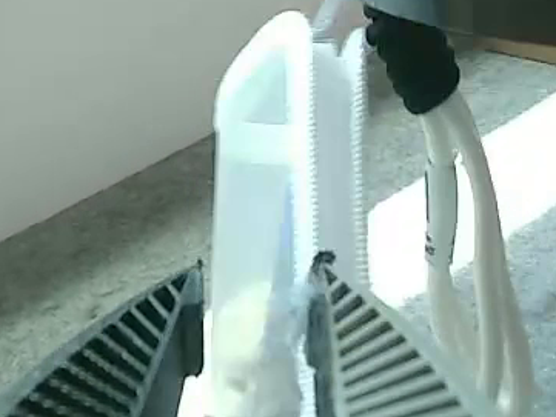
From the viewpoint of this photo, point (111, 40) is 60.3 cm away.
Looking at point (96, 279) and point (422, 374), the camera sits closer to point (422, 374).
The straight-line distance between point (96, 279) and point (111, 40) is 21.5 cm.
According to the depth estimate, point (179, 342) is 12.1 cm from the camera.
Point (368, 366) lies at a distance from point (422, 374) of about 0.7 cm.
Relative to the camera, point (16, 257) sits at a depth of 58.5 cm.
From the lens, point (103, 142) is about 63.7 cm away.
